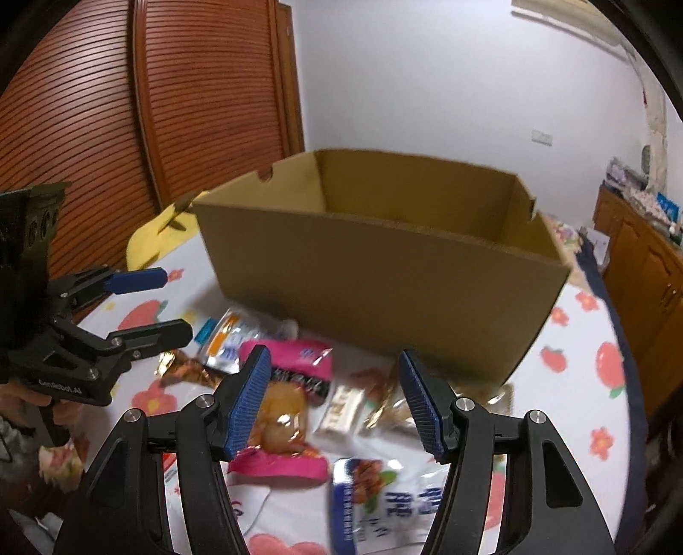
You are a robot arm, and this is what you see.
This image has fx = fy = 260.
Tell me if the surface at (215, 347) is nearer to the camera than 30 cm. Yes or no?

Yes.

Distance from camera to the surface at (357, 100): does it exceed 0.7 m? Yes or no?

Yes.

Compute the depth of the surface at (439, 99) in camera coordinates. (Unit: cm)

Maybe 144.0 cm.

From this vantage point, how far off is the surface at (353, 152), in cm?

Maybe 35.0 cm.

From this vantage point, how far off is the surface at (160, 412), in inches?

Looks like 6.8 in.

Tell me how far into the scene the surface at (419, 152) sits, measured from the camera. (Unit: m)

I'd say 1.771 m.

